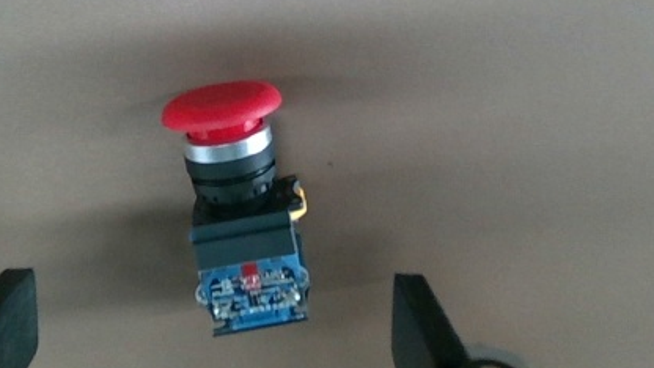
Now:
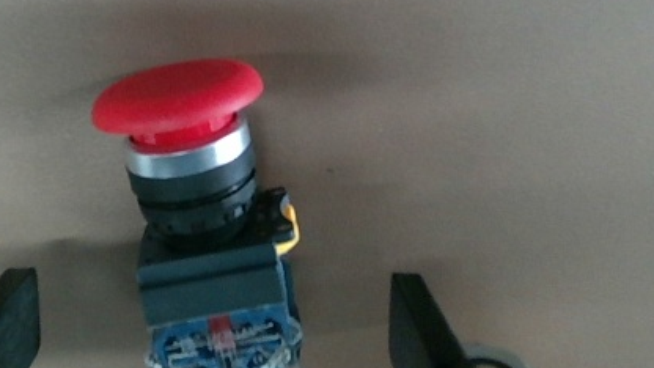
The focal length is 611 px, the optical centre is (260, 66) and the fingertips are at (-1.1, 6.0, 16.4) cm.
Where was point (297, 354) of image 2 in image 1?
[306, 294]
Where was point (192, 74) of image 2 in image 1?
[232, 90]
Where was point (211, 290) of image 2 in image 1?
[243, 245]
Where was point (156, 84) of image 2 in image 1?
[205, 97]
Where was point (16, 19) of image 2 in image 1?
[102, 51]
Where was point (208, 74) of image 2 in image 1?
[244, 91]
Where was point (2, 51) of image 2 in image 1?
[91, 74]
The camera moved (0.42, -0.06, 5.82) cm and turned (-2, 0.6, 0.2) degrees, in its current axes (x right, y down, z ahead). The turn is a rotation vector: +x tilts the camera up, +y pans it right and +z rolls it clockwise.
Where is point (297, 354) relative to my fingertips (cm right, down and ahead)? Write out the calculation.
Same point in image 1: (306, 294)
Lens distortion: small
With the camera's turn undone = (306, 294) rotated by (2, -0.6, -0.2) degrees = (300, 270)
Disparity in y = 270 - 354 = -84 px
Pixels from centre = 270 - 66 = 204 px
Depth = (focal length * move down - pixels from centre * move ahead) / disparity = (611 * (-0.06) - 204 * 5.82) / (-84) = (-36.66 - 1187.28) / (-84) = -1223.94 / (-84) = 14.6 cm
Right of the camera = (x - centre x) * depth / focal length = (297 - 260) * 14.6 / 611 = 0.9 cm
Down from the camera = (y - centre y) * depth / focal length = (354 - 66) * 14.6 / 611 = 6.9 cm
From the fingertips = (right, down, depth) - fingertips = (0.9, 6.9, 14.6) - (-1.1, 6.0, 16.4) = (2.0, 0.9, -1.8) cm
Between the fingers? yes
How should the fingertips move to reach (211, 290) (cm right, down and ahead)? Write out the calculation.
Same point in image 1: (243, 245)
Lens distortion: small
With the camera's turn undone = (243, 245) rotated by (2, -0.6, -0.2) degrees = (237, 222)
Disparity in y = 222 - 290 = -68 px
Pixels from centre = 222 - 66 = 156 px
Depth = (focal length * move down - pixels from centre * move ahead) / disparity = (611 * (-0.06) - 156 * 5.82) / (-68) = (-36.66 - 907.92) / (-68) = -944.58 / (-68) = 13.9 cm
Right of the camera = (x - centre x) * depth / focal length = (211 - 260) * 13.9 / 611 = -1.1 cm
Down from the camera = (y - centre y) * depth / focal length = (290 - 66) * 13.9 / 611 = 5.1 cm
From the fingertips = (right, down, depth) - fingertips = (-1.1, 5.1, 13.9) - (-1.1, 6.0, 16.4) = (0.0, -0.9, -2.5) cm
Between the fingers? maybe
